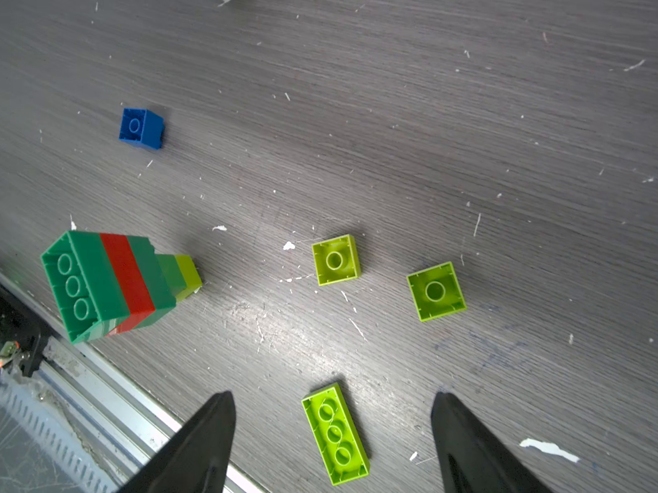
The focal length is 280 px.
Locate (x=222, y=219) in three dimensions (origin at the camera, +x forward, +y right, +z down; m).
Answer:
(0.273, -0.103, -0.025)

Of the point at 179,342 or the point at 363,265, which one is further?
the point at 179,342

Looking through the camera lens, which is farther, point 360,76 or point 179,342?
point 179,342

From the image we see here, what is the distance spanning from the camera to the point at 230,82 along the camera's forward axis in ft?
0.911

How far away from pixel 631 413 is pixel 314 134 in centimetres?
29.2

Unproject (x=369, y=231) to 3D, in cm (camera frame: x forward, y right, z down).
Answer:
(22.7, 3.4, -1.1)

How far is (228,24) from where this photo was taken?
282mm

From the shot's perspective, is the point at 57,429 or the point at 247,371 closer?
the point at 247,371

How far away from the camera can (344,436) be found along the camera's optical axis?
0.718 feet

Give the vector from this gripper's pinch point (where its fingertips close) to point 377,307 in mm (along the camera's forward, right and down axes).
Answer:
(128, 35, -5)

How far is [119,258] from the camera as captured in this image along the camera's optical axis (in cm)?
21.2

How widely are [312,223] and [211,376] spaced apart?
0.555ft

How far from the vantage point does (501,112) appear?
200mm

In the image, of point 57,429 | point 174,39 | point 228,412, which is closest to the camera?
point 228,412

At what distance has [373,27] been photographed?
23.4cm

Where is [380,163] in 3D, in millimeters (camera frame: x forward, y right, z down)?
(227, 43, -63)

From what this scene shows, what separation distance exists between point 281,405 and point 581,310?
240 mm

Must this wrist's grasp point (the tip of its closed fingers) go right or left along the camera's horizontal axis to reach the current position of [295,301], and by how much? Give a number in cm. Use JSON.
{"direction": "left", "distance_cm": 3.4}

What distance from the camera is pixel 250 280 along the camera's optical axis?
26.1cm

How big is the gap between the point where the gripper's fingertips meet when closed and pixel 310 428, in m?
0.170

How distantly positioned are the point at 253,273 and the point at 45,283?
295mm

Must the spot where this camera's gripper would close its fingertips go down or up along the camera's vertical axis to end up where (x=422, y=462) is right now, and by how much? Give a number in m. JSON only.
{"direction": "down", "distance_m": 0.101}

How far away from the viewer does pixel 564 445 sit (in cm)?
17.8

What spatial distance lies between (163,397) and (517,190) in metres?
0.367

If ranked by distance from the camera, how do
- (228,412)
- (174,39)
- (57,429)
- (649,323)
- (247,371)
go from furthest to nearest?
(57,429), (174,39), (247,371), (649,323), (228,412)

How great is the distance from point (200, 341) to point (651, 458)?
13.65 inches

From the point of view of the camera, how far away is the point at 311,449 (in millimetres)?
235
